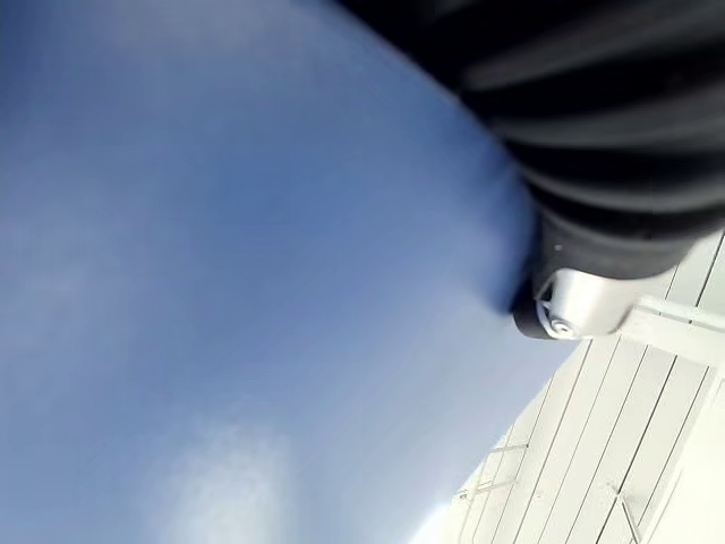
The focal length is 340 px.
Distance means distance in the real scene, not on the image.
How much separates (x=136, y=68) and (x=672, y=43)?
0.210 feet

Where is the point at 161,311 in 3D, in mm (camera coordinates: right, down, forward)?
(-37, 5, 61)

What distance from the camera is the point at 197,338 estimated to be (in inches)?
3.20

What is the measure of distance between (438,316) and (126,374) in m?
0.081

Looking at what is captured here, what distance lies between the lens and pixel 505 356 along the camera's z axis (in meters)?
0.128

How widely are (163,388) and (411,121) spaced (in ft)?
0.281

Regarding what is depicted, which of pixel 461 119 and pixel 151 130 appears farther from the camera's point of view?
pixel 461 119

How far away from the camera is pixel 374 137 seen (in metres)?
0.061

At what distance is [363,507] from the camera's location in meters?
0.162

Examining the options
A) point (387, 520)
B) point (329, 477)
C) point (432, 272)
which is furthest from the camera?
point (387, 520)

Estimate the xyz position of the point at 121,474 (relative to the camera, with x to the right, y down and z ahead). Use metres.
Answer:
(-0.059, 0.045, 0.080)

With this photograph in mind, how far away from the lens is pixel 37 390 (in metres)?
0.074

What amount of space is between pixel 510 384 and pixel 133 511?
0.126 meters

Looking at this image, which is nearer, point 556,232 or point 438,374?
point 556,232

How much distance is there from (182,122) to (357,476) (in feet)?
0.488

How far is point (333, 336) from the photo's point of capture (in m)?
0.095

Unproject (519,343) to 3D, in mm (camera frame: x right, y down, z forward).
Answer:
(53, 23, 125)

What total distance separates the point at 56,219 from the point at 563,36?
0.069 meters

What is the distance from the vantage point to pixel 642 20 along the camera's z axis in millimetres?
40

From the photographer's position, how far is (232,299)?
67 mm

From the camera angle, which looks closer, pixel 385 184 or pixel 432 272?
pixel 385 184

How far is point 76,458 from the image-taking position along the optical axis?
0.087 metres

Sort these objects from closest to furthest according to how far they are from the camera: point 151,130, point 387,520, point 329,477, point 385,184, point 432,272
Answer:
point 151,130
point 385,184
point 432,272
point 329,477
point 387,520
